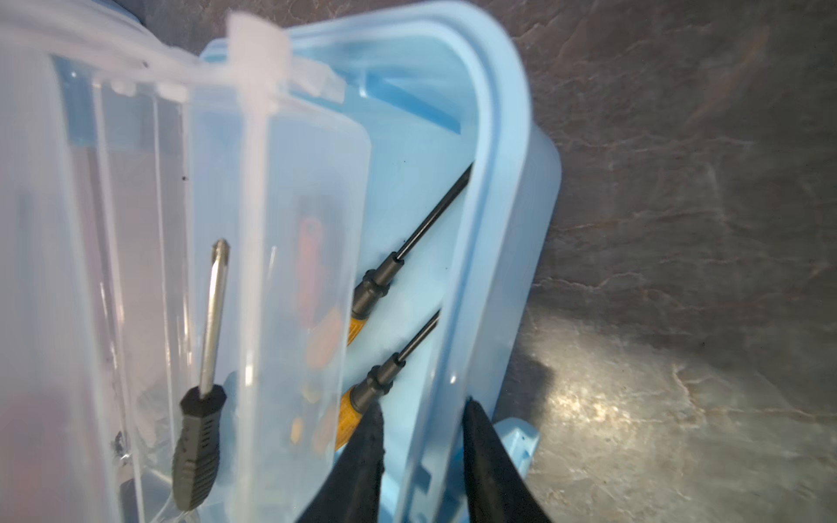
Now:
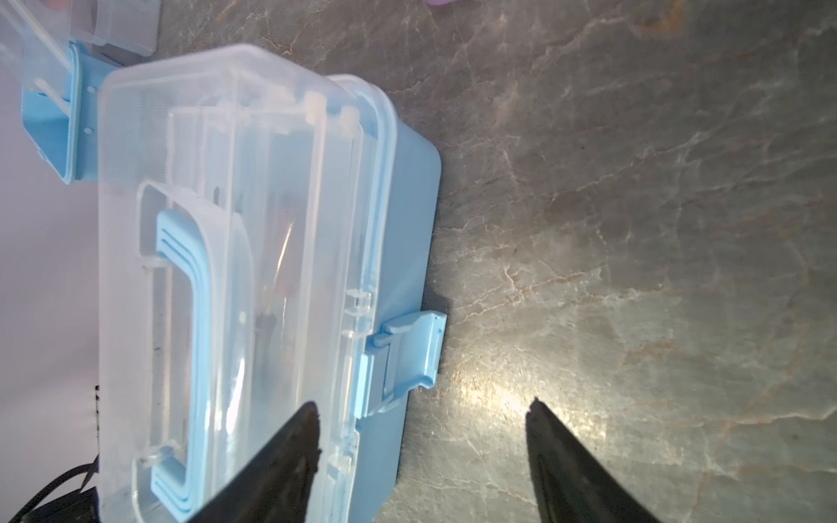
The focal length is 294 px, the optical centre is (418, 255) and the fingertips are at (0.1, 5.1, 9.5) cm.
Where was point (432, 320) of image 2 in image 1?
[518, 441]
